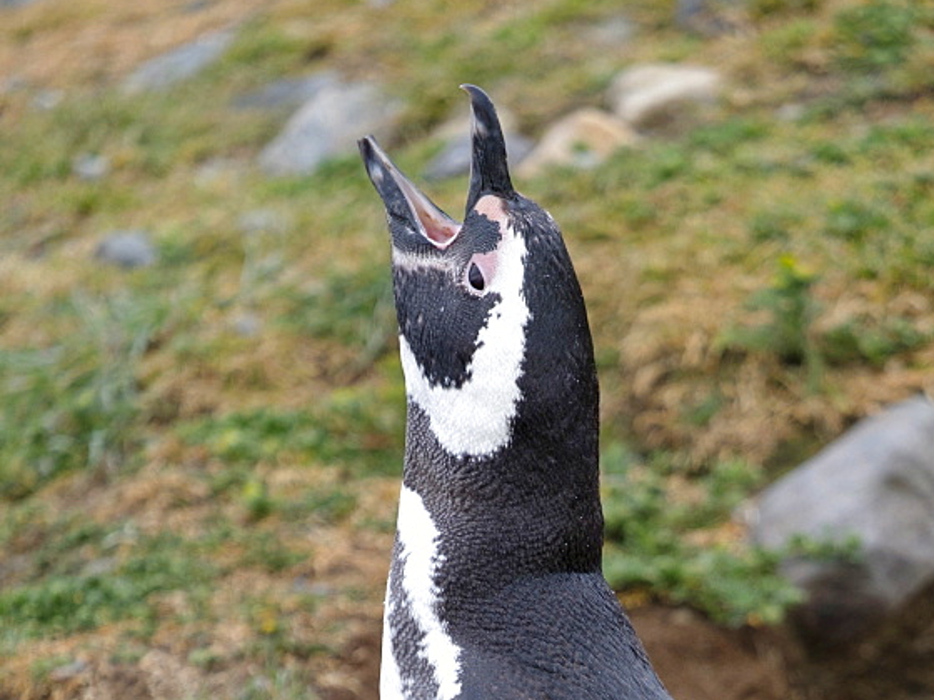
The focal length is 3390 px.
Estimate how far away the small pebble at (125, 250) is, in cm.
1317.6
